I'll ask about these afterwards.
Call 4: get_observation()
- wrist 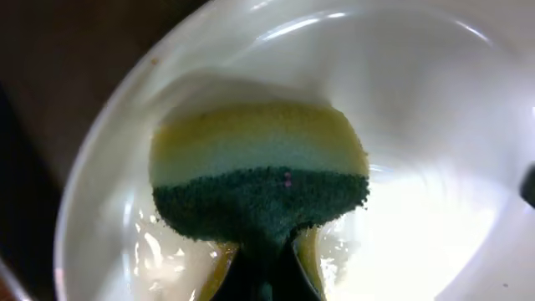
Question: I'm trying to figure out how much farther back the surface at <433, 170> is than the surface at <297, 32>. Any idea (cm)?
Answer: 2.8

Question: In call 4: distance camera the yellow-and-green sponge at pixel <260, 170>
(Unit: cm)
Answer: 8.1

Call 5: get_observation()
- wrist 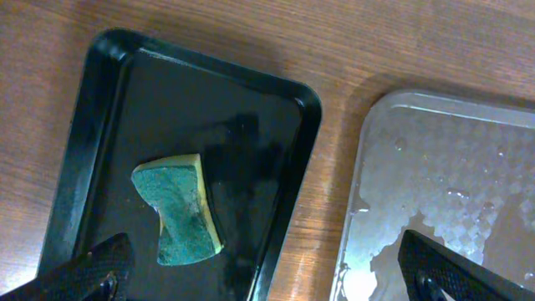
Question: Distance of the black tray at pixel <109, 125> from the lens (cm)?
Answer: 24.7

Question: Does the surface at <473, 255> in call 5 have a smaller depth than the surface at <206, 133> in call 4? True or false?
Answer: False

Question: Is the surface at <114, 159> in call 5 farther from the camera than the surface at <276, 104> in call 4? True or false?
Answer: True

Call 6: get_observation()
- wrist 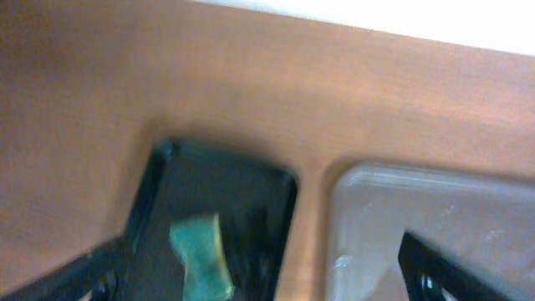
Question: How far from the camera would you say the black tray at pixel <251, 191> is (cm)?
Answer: 38.7

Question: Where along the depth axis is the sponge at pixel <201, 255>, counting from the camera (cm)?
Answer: 35.0

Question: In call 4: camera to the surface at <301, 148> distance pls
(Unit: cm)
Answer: 8.6

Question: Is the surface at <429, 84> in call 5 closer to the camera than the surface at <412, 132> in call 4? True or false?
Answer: False

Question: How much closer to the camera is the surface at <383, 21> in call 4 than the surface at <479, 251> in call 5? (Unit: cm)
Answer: 21.2

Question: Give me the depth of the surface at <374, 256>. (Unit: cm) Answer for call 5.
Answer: 28.5

